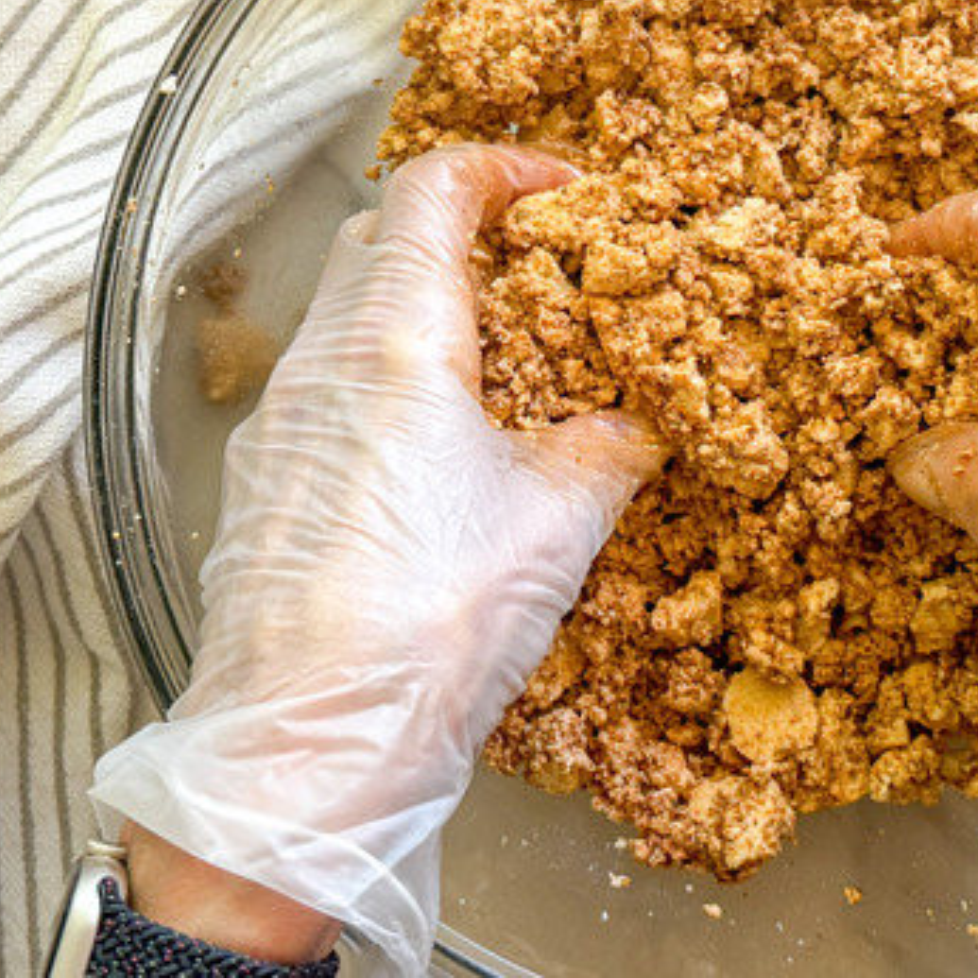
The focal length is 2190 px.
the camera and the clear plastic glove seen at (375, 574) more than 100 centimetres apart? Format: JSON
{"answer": false}
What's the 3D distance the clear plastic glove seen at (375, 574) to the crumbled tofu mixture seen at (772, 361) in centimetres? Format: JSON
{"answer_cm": 9.7}
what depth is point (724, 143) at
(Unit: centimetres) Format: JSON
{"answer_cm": 48.4}
